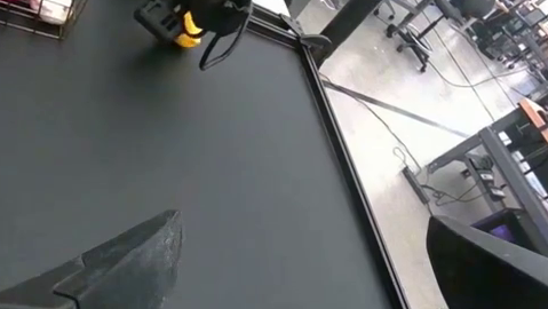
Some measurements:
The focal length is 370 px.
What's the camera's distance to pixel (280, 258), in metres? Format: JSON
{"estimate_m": 0.49}
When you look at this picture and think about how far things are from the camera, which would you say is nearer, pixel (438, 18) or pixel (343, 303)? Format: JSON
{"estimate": "pixel (343, 303)"}
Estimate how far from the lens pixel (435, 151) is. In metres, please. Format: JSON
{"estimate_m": 3.27}
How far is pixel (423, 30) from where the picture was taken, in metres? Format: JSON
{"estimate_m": 4.73}
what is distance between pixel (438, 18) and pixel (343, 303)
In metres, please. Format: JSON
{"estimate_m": 4.92}
